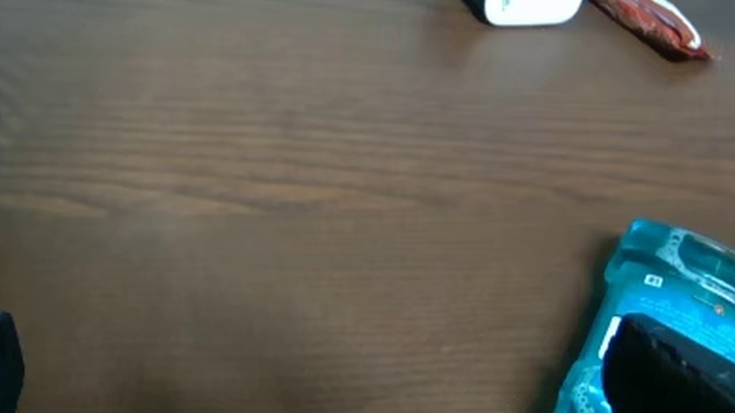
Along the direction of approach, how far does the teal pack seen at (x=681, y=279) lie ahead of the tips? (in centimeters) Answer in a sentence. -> The approach depth from the fingertips to the teal pack seen at (x=681, y=279) is about 13 cm.
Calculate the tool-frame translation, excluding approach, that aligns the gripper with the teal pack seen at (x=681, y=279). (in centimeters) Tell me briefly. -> You'd move 15 cm to the right and 9 cm down.
